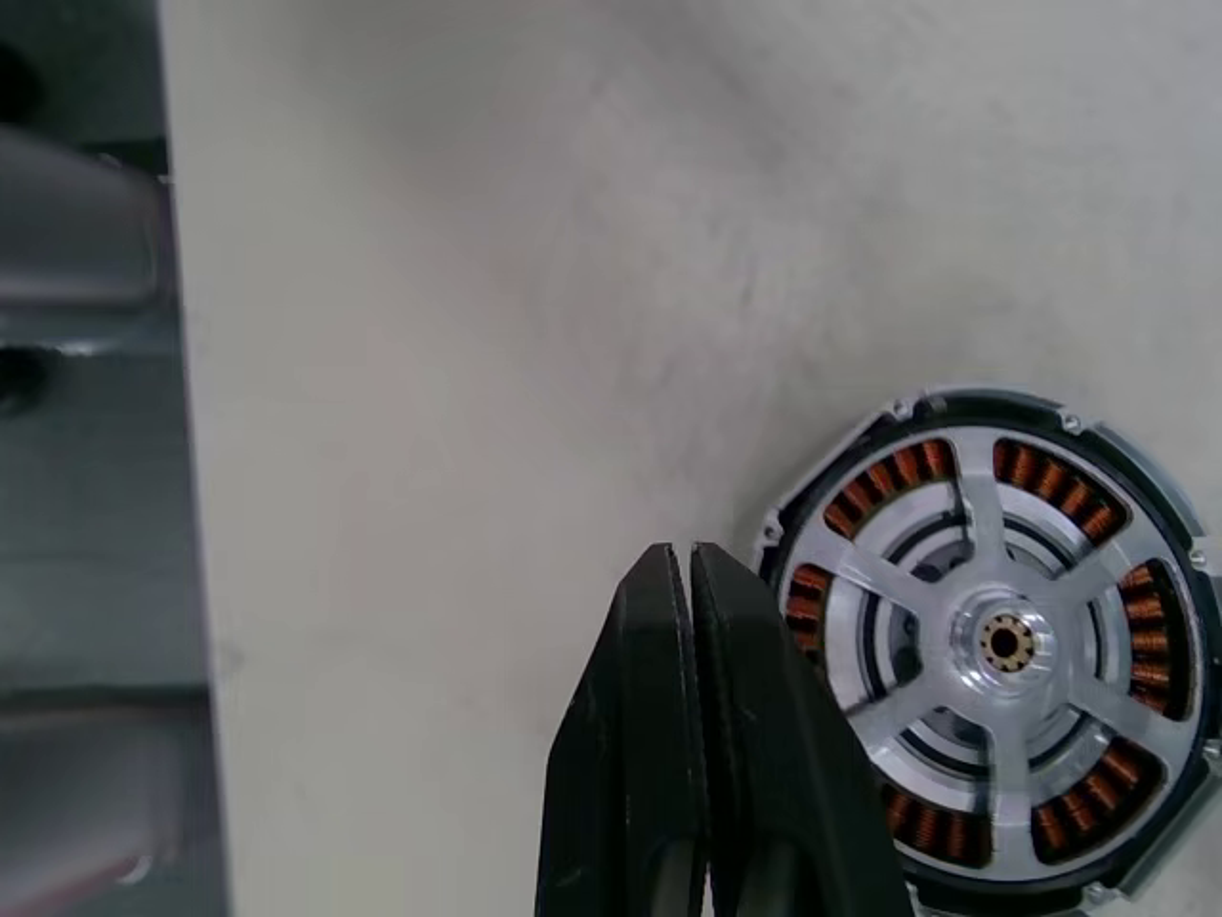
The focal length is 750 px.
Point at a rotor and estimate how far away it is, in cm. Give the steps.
Pixel: (1001, 648)
Edge pixels: (907, 402), (1132, 860)
Apparent size = √((1132 - 907)² + (860 - 402)²) = 510 px
True size ≈ 7.9 cm
Depth = focal length × true size / apparent size = 750 × 7.9 / 510 = 11.6 cm
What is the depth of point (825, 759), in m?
0.063
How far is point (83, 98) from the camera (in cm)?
80.9
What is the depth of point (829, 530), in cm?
12.7
